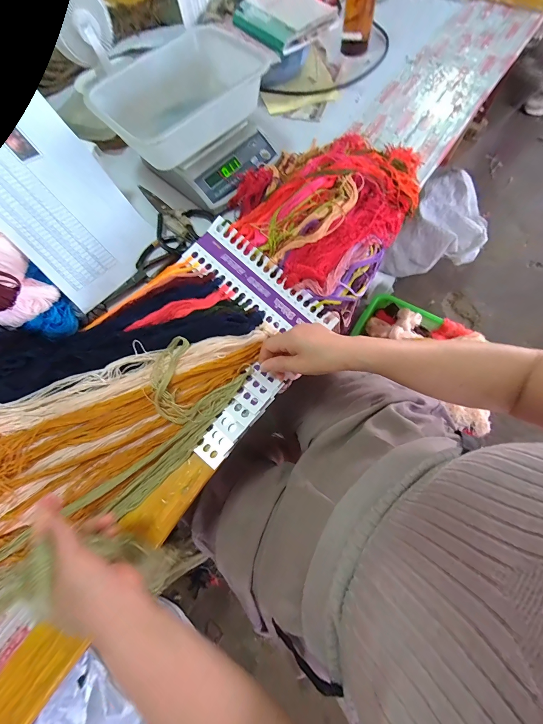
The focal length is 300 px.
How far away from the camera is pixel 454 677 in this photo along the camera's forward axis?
0.553 ft

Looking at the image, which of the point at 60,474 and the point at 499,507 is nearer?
the point at 499,507

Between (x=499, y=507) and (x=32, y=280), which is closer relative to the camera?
(x=499, y=507)

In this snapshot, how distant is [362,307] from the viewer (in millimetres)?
1144

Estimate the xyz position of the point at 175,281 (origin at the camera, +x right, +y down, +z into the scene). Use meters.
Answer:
(-0.145, -0.122, 0.450)

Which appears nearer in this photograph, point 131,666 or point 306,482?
point 131,666

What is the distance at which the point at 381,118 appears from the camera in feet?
2.070

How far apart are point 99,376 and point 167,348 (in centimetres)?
10.0

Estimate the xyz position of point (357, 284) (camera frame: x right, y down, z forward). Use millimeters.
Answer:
(140, -127, 488)

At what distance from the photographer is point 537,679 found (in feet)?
0.471

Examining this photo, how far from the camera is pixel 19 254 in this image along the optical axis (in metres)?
0.423

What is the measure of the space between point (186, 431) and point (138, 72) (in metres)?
0.612

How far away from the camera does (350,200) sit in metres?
0.508

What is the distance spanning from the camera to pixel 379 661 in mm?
204

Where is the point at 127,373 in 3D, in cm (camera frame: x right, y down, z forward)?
(-20.2, 1.7, 41.9)

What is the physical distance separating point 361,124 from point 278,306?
483 mm

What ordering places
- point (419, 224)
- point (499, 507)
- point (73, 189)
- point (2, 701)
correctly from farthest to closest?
point (419, 224) > point (73, 189) > point (2, 701) > point (499, 507)

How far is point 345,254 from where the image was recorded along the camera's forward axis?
1.587ft

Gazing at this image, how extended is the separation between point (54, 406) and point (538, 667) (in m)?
0.512

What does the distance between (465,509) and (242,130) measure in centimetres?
68.8

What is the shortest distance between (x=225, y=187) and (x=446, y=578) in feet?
2.017

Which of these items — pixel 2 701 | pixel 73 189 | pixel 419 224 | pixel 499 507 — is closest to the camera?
pixel 499 507

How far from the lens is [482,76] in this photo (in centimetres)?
65.8
